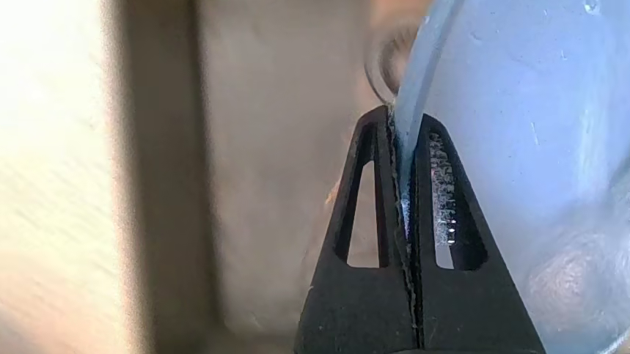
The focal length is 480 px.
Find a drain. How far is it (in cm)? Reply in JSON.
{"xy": [387, 57], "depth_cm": 53.3}
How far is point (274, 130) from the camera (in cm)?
51.4
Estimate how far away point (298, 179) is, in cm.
51.5
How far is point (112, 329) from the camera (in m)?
0.279
